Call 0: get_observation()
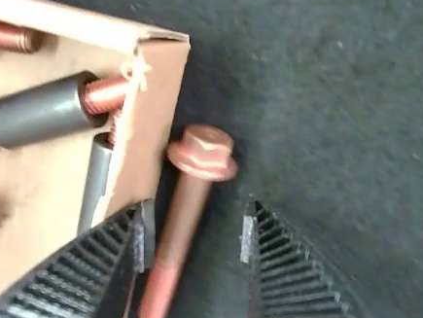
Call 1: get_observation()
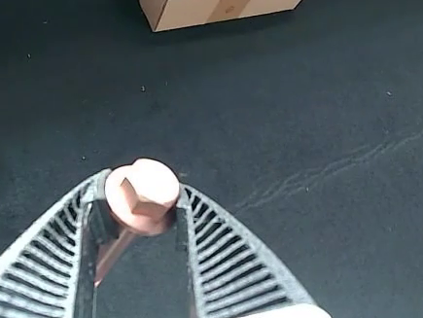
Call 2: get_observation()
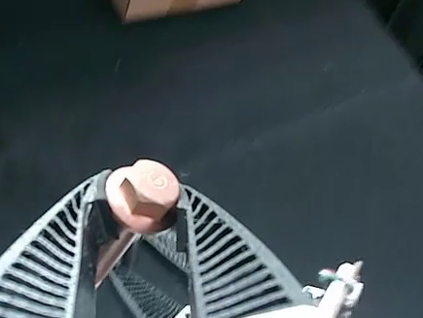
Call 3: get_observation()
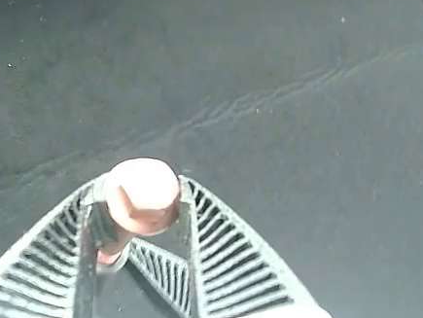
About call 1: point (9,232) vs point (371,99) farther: Point (371,99)
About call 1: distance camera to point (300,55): 51.4cm
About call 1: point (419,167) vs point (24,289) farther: Point (419,167)
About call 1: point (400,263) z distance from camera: 45.4cm
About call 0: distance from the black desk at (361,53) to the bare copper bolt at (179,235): 7.7cm
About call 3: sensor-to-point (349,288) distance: 37.0cm
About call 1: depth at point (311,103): 49.1cm
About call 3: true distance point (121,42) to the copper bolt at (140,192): 23.6cm
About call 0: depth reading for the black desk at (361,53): 12.5cm
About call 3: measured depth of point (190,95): 34.6cm
